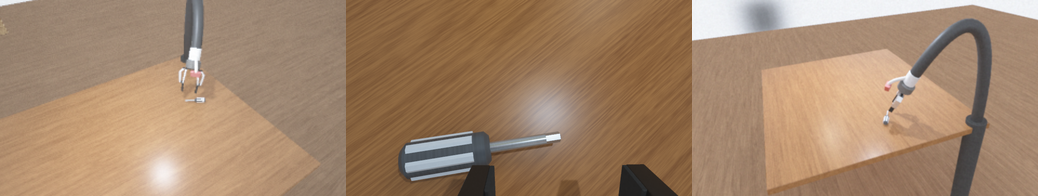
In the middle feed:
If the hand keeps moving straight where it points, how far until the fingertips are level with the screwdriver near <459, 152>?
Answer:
About 2.6 centimetres
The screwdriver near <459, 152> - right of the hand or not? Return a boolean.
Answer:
False
